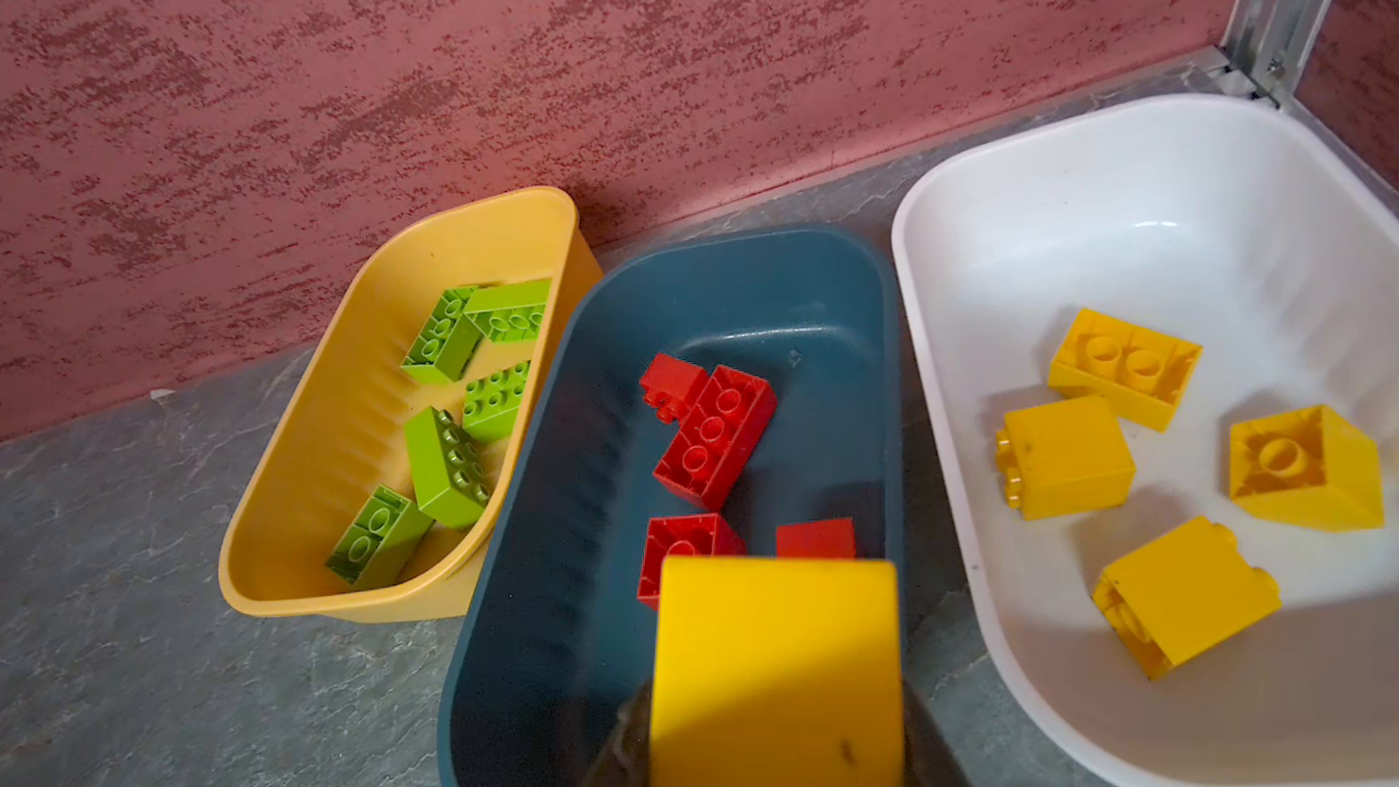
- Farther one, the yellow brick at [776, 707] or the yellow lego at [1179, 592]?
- The yellow lego is deeper.
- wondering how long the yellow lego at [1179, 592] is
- Probably 46 millimeters.
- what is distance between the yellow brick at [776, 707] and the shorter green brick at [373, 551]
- Roughly 324 millimeters in a straight line.
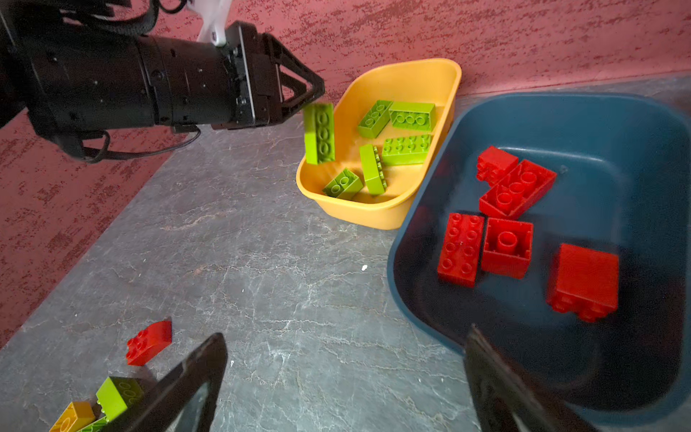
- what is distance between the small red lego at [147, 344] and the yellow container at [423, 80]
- Roughly 509 millimeters in a straight line.
